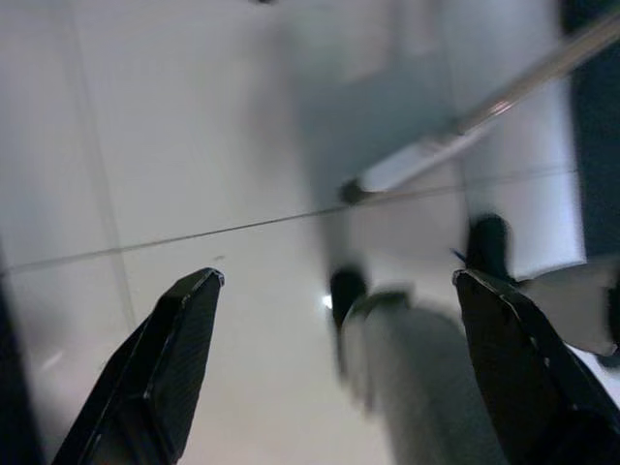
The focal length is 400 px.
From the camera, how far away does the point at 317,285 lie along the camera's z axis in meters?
0.631

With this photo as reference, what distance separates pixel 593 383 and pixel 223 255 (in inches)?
23.58

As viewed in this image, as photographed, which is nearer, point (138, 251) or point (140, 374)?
point (140, 374)

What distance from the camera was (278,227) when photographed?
634mm

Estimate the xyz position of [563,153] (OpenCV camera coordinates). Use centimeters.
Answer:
(38.9, -12.5, 60.8)

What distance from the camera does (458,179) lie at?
24.04 inches

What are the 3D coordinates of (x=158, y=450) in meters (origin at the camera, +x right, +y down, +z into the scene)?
(-0.030, 0.042, 0.077)

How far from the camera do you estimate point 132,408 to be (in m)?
0.066

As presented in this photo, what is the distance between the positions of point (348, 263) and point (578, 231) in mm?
366

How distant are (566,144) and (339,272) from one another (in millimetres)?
402

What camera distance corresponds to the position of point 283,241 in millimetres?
633

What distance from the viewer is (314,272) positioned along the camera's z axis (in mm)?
630

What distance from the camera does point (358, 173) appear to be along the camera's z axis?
0.629m

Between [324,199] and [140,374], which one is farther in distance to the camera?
[324,199]

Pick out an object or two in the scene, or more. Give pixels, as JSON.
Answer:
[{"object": "metal pole", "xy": [503, 96]}]

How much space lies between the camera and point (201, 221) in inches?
25.06
